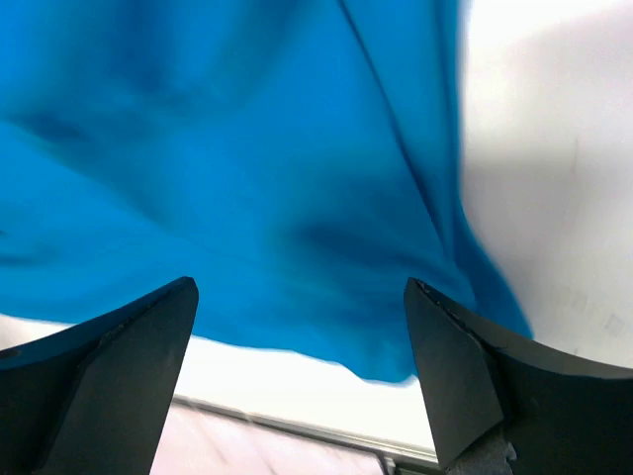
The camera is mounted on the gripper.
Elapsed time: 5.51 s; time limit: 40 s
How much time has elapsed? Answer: 5.51 s
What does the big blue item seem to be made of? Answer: It seems to be made of soft, thin fabric.
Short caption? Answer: Blue cloth beneath a dark gripper
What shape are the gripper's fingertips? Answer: They taper to pointed, wedge-like tips.
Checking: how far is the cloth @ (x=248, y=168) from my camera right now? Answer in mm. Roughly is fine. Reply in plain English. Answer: About 198 mm.
